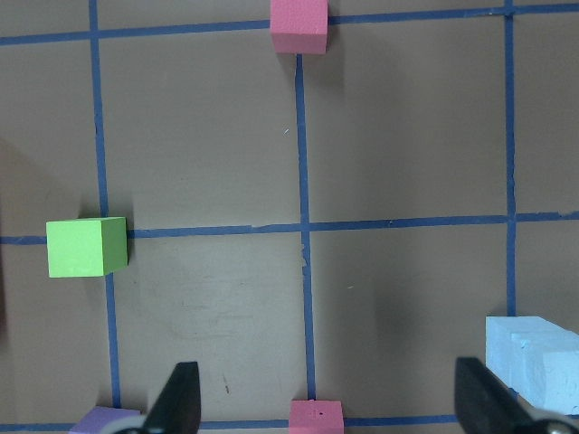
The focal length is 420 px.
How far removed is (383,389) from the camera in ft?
1.655

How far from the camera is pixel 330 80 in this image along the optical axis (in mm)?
489

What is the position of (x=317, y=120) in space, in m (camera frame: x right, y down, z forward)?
(0.031, -0.115, 0.492)

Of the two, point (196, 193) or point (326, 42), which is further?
point (196, 193)

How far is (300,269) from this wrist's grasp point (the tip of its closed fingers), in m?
0.341

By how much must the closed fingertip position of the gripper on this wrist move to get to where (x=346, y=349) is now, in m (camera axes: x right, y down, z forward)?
(0.053, 0.100, 0.344)

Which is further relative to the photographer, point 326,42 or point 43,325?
point 43,325

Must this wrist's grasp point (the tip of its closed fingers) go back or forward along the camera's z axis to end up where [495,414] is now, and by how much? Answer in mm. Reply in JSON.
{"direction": "back", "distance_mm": 45}

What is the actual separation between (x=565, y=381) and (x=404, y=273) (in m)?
0.184

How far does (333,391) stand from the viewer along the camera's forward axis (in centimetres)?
50.7

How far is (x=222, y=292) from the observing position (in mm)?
506

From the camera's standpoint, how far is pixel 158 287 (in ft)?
1.668

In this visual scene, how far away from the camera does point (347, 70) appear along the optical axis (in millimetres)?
487

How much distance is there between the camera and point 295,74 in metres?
0.490

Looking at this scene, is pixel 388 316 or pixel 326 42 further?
pixel 388 316

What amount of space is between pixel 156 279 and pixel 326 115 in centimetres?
28.3

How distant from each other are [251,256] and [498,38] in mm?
381

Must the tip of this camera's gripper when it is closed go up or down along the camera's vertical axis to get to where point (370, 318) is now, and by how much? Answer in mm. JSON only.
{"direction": "down", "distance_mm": 62}

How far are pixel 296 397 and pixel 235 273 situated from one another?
168 millimetres

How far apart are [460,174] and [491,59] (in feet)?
0.445

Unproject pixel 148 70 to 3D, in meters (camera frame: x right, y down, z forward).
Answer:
(-0.169, -0.176, 0.496)

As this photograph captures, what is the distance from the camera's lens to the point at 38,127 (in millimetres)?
503

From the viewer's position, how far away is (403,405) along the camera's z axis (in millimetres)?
505

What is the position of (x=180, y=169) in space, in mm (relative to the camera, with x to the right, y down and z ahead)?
(-133, -59, 500)

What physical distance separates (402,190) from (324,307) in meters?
0.167
